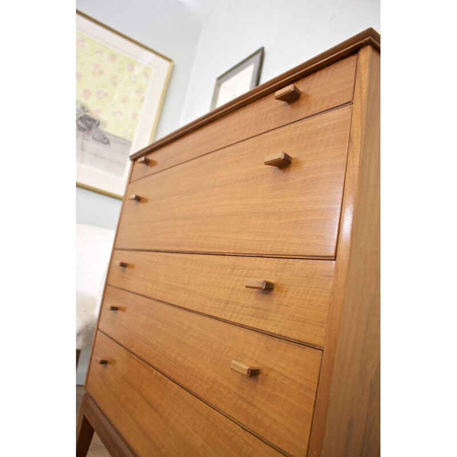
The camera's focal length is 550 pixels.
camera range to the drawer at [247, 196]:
1.3 m
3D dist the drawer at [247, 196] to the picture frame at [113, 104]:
1.6 m
